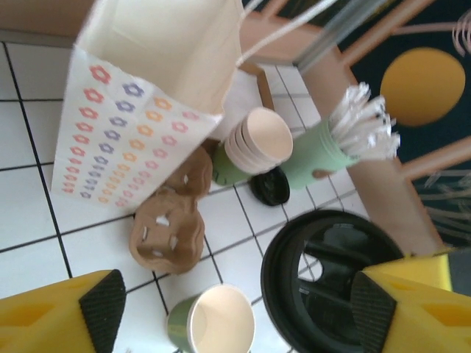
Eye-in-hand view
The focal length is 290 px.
finger alignment to the white paper bag at (140,110): Left by 76 millimetres, up by 18 millimetres.
side shift to align with the round black lid at (331,279): Right by 54 millimetres.
L/R of the brown cardboard cup carrier at (171,221) w.r.t. gripper: Left.
forward reach from the fingertips to the round black lid at (331,279): 53 millimetres.
approach-axis distance from the jaw tips to the white paper bag at (140,110): 159 millimetres.
